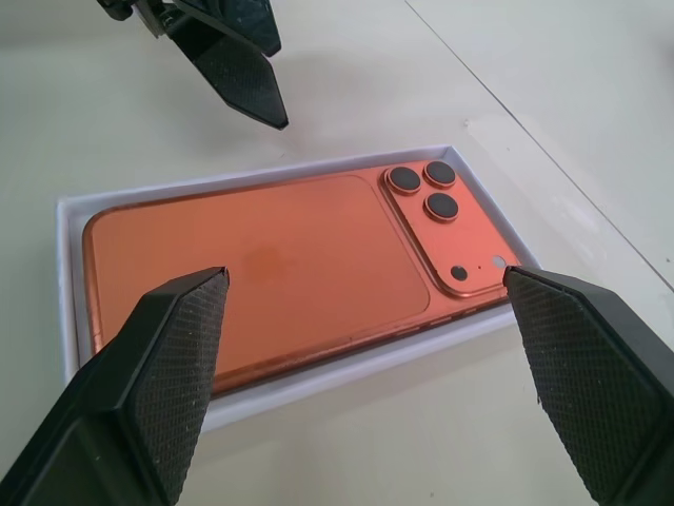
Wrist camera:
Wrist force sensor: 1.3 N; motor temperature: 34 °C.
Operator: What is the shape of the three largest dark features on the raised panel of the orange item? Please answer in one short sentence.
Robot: They are circular.
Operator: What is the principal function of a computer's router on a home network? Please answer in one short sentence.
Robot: A router directs data between the devices on the home network and the internet.
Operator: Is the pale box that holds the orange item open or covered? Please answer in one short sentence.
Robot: The pale box is open.
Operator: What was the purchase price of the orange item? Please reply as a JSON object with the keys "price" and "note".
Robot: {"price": null, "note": "The price cannot be determined from the photo."}
Operator: What is the depth value of the phone located at (264, 263)?
Robot: Roughly 170mm.
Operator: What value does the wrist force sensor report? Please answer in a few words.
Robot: 1.3 N.
